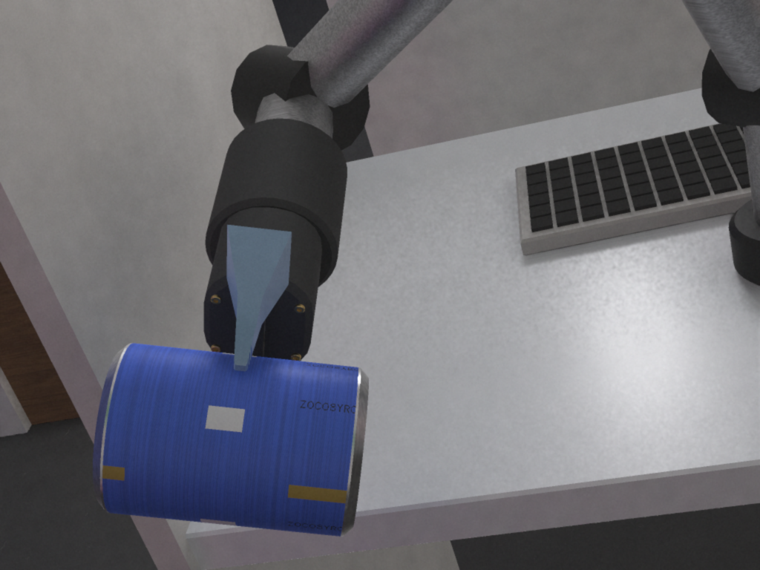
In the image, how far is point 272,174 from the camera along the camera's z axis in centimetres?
57.0

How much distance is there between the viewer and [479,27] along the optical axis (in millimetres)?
1285

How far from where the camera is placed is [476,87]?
52.12 inches

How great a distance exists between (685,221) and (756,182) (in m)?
0.115

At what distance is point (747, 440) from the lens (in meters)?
0.589

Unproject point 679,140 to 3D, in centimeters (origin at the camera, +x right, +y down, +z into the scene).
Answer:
(23.8, -11.5, 87.7)

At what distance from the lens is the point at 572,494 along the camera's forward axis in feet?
1.965

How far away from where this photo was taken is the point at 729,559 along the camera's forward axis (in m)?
1.394

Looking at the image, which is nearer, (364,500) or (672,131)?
(364,500)

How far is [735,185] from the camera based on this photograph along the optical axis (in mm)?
791

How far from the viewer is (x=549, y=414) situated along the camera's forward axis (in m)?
0.654

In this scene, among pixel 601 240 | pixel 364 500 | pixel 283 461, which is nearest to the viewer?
pixel 283 461

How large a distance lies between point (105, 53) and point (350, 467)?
33.5 cm

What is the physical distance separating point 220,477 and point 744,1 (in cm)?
37.4

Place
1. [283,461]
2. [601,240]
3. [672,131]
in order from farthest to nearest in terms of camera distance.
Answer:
[672,131] > [601,240] > [283,461]

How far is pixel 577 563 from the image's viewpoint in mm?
1459

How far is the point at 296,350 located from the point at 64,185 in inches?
6.18

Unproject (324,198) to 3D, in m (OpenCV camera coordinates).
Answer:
(-0.029, -0.045, 0.577)

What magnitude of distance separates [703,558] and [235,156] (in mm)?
1036

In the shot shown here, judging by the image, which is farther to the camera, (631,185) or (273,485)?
(631,185)

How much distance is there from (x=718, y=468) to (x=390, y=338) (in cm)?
26.6

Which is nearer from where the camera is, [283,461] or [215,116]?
[283,461]

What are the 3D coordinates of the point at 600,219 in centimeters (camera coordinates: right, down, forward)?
(16.1, -4.8, 80.9)
